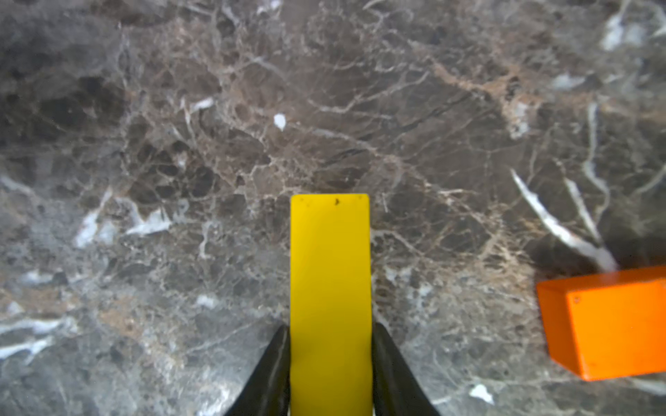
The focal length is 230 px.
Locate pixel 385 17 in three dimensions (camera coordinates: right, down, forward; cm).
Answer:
(2.7, -8.0, 10.9)

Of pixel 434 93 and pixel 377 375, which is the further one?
pixel 434 93

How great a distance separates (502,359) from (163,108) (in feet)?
0.584

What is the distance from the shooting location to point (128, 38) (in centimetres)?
11.2

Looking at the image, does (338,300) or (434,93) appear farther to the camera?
(434,93)

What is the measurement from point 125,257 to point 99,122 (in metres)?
0.060

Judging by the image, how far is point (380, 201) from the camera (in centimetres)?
10.1

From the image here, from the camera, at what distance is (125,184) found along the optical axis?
10.6 cm

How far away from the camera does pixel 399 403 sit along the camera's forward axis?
0.059 m

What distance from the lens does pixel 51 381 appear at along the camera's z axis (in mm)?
99

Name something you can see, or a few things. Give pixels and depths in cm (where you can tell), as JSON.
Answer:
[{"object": "orange block", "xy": [609, 323]}, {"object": "yellow block", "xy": [330, 273], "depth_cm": 8.4}]

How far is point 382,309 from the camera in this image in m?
0.097

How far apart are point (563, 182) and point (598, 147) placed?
0.022 meters

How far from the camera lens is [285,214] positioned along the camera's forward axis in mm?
102

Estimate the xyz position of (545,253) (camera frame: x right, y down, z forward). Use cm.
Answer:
(9.1, 2.0, 9.7)

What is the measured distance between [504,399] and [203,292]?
0.130m

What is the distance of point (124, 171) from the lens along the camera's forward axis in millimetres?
106

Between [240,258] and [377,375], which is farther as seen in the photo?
[240,258]
